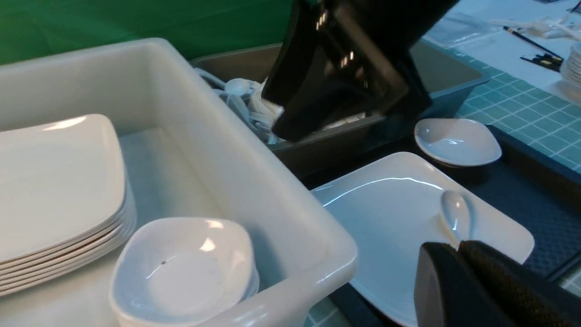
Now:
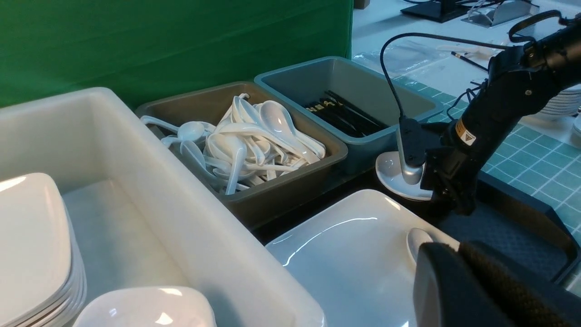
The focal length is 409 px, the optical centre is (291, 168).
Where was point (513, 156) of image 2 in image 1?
[556, 131]
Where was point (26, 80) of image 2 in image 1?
[89, 27]
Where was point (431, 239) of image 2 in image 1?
[465, 202]
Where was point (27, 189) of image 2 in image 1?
[87, 128]
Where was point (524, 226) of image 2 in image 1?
[563, 199]
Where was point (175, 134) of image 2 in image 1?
[222, 89]
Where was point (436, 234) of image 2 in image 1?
[471, 198]
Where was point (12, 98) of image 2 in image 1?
[75, 43]
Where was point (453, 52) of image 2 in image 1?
[505, 27]
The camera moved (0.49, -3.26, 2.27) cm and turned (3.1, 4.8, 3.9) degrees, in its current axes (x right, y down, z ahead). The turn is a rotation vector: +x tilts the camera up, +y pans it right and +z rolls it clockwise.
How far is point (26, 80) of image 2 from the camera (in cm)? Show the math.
In image 1: (89, 27)
Lens distortion: small
Without the rotation = (89, 27) rotated by (-3.1, -4.8, -3.9) degrees = (39, 61)
Shift in y = 61 - 80 = -19 px
Pixels from centre = 61 - 168 = -107 px
Depth = (focal length · move down - pixels from centre · move ahead) / shift = (409 · (-3.26) - (-107) · 2.27) / (-19) = (-1333.34 - (-242.89)) / (-19) = -1090.45 / (-19) = 57.4 cm
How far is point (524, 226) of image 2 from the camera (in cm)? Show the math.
In image 1: (563, 199)
Lens distortion: small
Without the rotation = (563, 199) rotated by (-3.1, -4.8, -3.9) degrees = (519, 203)
Shift in y = 203 - 226 = -23 px
Pixels from centre = 203 - 168 = 35 px
Depth = (focal length · move down - pixels from centre · move ahead) / shift = (409 · (-3.26) - 35 · 2.27) / (-23) = (-1333.34 - 79.45) / (-23) = -1412.79 / (-23) = 61.4 cm
